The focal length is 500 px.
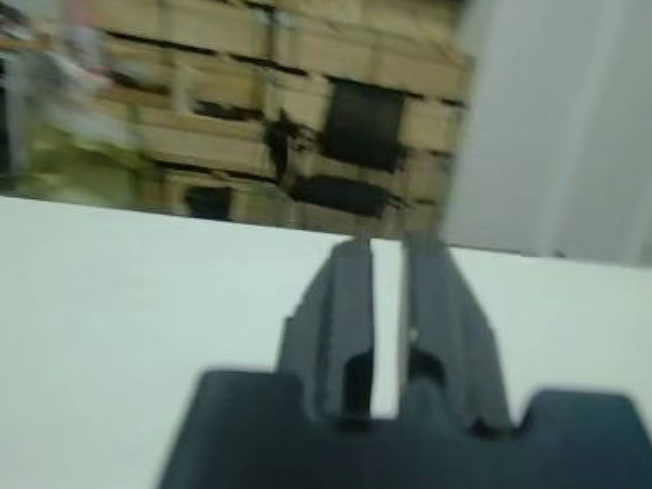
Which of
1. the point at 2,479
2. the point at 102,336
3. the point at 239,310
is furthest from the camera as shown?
the point at 239,310

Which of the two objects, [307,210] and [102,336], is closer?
[102,336]

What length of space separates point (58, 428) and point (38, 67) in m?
2.457

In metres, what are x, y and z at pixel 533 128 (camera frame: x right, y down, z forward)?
(1.092, -0.613, 2.597)

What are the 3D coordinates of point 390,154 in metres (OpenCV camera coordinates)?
(0.328, -0.454, 2.561)

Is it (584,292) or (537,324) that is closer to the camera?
(537,324)

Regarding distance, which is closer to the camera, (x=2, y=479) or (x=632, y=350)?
(x=2, y=479)

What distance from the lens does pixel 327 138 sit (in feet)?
8.431

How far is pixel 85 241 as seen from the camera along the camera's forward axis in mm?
555

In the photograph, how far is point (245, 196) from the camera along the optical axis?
2.671 metres

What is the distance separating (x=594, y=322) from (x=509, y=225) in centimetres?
235.0

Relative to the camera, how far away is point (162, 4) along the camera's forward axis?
110.37 inches

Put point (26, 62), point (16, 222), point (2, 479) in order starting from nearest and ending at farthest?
1. point (2, 479)
2. point (16, 222)
3. point (26, 62)

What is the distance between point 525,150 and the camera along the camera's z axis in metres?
2.631

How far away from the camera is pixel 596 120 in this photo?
2.561 meters

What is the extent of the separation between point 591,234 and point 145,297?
2830 mm

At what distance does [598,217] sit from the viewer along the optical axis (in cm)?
270.6

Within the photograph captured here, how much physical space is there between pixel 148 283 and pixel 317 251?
0.207 m

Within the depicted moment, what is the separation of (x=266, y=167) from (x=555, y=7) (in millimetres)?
1638

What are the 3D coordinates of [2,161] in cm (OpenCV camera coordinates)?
(-181.8, -46.2, 311.9)

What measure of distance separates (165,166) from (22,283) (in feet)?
7.704

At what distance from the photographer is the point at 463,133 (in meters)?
2.669

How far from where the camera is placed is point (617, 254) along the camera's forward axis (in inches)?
108.87
